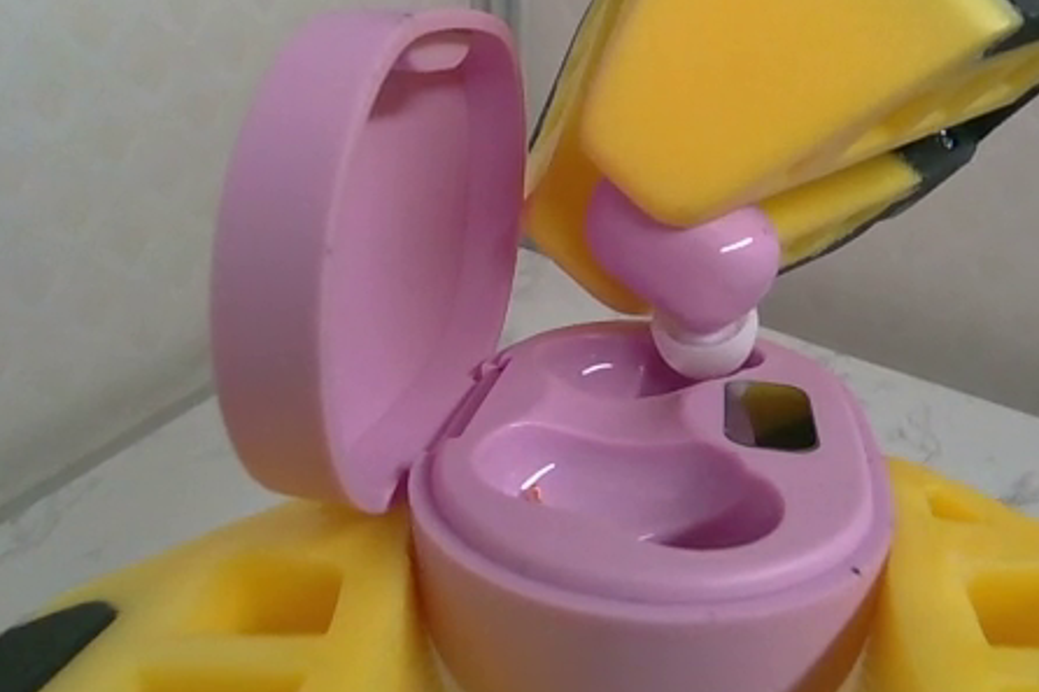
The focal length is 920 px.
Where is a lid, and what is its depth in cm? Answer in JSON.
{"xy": [324, 266], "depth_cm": 5.8}
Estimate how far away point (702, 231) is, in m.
0.089
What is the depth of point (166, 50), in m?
0.577
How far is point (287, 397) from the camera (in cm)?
6.3
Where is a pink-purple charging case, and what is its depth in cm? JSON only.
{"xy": [651, 585], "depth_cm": 5.9}
